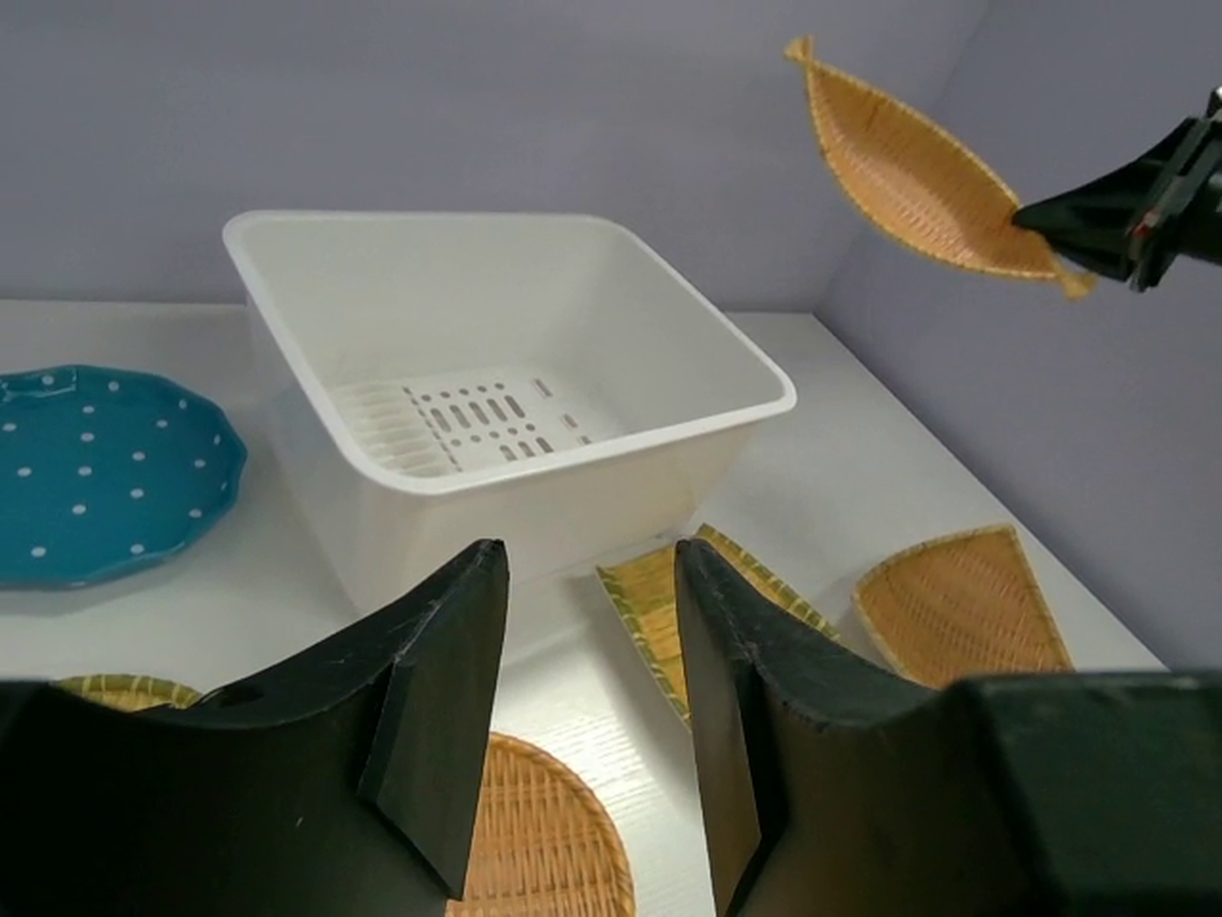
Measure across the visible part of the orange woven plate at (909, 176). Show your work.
Actual size ~ 23.6 cm
Edges: (809, 106), (1076, 297)
Apparent size = sqrt((1076 - 809)**2 + (297 - 106)**2) = 328 px
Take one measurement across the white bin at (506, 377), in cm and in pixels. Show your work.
Actual size ~ 28.9 cm
Edges: (485, 216), (568, 563)
Apparent size = sqrt((568 - 485)**2 + (563 - 216)**2) = 357 px
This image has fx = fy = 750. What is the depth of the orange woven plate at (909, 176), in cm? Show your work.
Distance from the camera = focal length * actual size / apparent size = 750 * 23.6 / 328 = 54.0 cm
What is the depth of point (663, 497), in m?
0.551
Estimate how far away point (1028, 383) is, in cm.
85.5
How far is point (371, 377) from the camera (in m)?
0.627
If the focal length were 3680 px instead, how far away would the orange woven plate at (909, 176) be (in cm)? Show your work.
Distance from the camera = focal length * actual size / apparent size = 3680 * 23.6 / 328 = 264.8 cm
